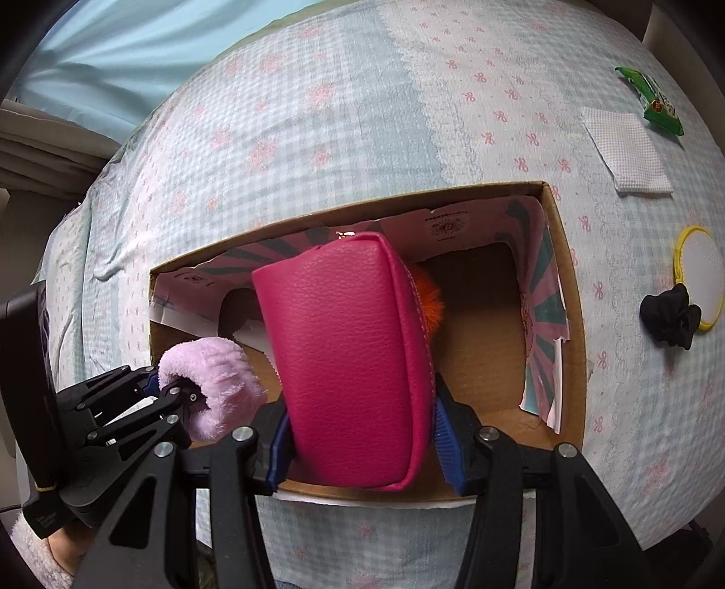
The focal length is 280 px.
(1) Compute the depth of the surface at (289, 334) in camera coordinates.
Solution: 9.0cm.
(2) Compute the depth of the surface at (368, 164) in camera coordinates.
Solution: 24.9cm.
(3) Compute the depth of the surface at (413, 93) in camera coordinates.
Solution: 23.4cm.
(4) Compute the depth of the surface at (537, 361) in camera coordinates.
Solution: 16.5cm.
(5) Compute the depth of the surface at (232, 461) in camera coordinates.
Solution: 6.2cm.
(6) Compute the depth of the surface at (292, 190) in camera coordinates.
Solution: 27.3cm.
